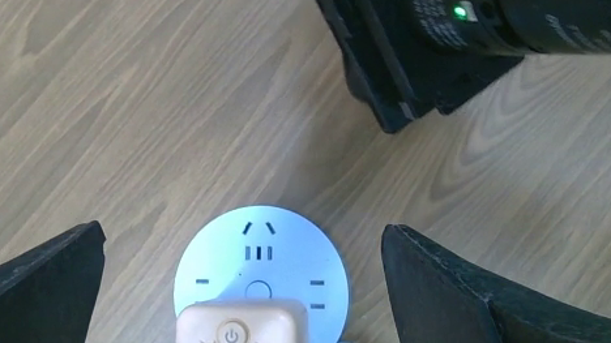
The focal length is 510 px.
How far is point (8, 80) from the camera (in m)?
0.357
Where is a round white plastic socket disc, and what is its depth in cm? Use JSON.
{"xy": [260, 252], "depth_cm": 29.1}
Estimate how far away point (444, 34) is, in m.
0.180
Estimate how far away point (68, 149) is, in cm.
34.5
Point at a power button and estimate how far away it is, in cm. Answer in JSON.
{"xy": [234, 334], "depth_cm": 22.4}
